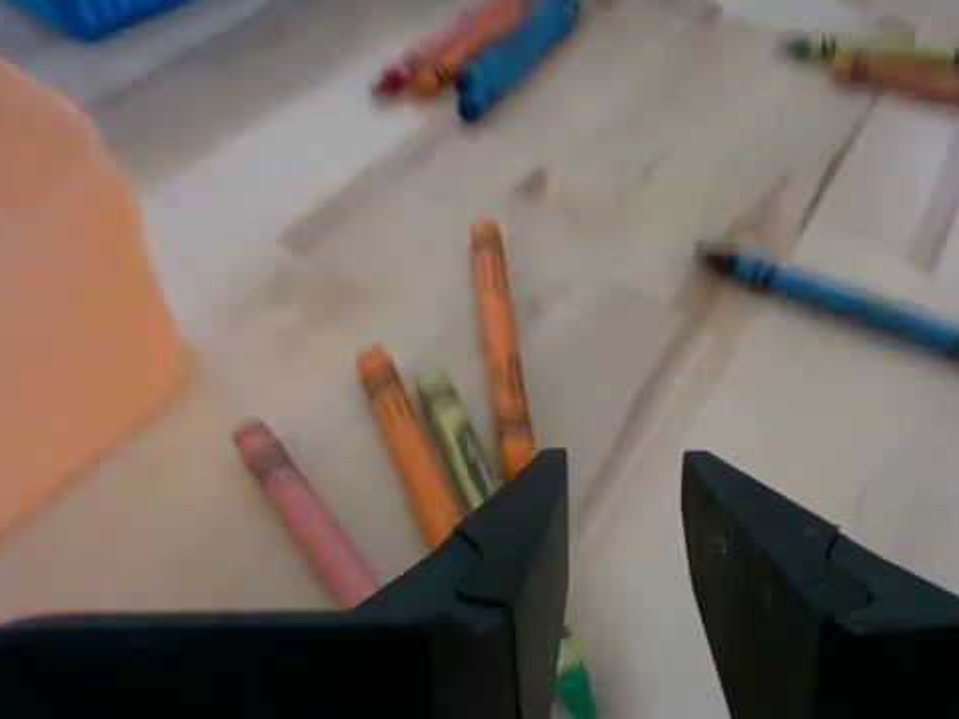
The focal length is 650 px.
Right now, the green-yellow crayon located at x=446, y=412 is 62 mm from the gripper tips.
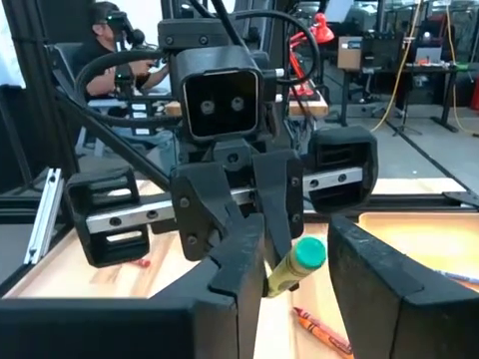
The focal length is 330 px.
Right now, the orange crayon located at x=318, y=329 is 296 mm from the gripper tips.
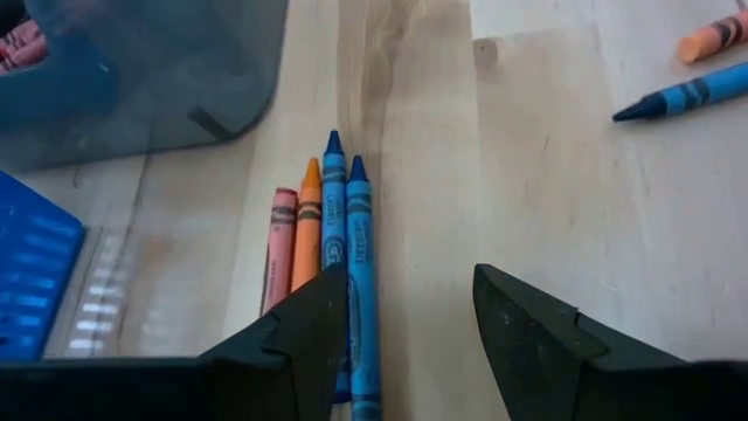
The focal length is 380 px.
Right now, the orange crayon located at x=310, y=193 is 48 mm from the gripper tips.
